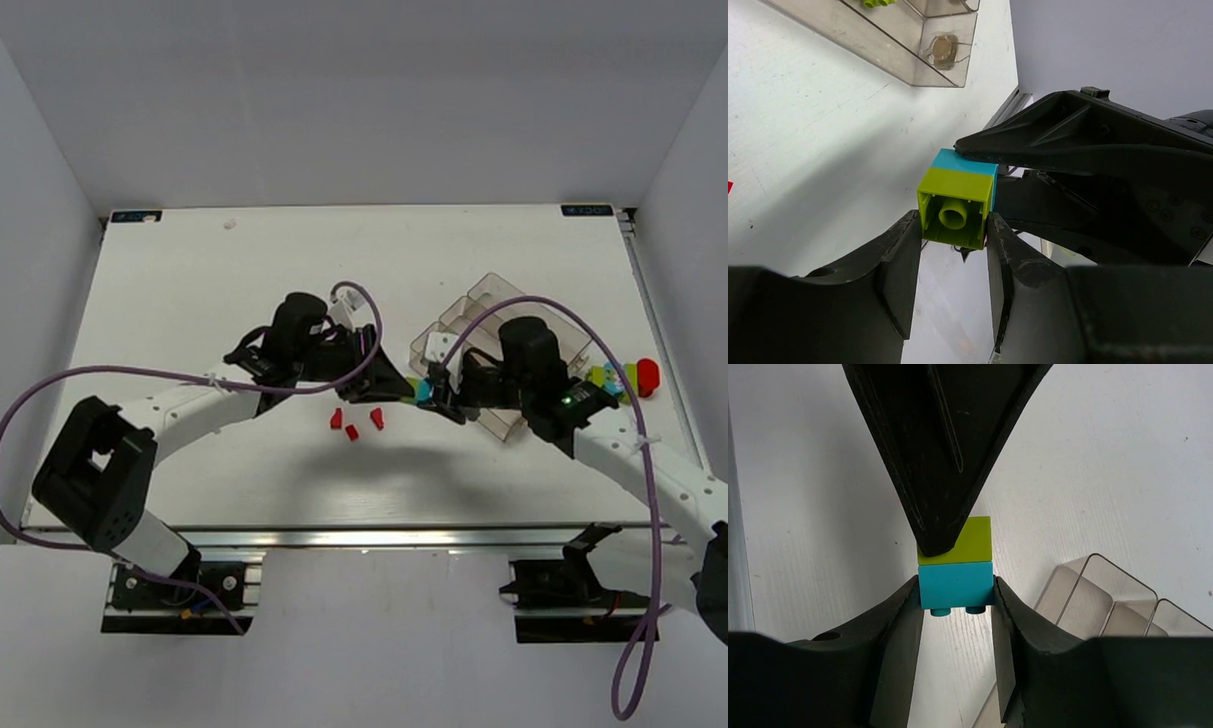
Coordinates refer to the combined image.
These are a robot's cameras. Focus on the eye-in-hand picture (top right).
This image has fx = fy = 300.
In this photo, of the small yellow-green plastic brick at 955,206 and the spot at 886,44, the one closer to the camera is the small yellow-green plastic brick at 955,206.
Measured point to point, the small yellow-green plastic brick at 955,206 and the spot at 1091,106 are 97 millimeters apart.
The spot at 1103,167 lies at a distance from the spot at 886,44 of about 247 millimeters.
